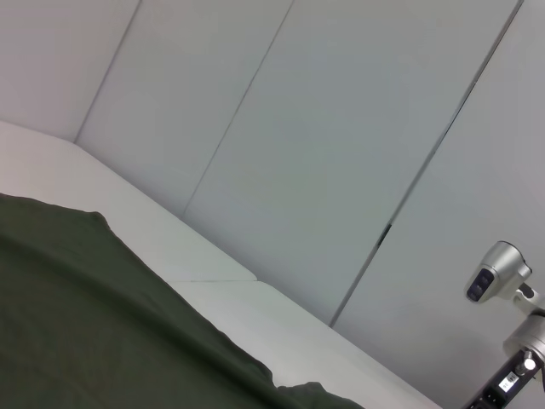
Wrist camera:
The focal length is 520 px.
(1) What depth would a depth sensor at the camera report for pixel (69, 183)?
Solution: 87.4 centimeters
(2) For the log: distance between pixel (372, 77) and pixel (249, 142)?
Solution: 25.8 centimeters
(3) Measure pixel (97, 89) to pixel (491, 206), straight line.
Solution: 83.5 centimeters
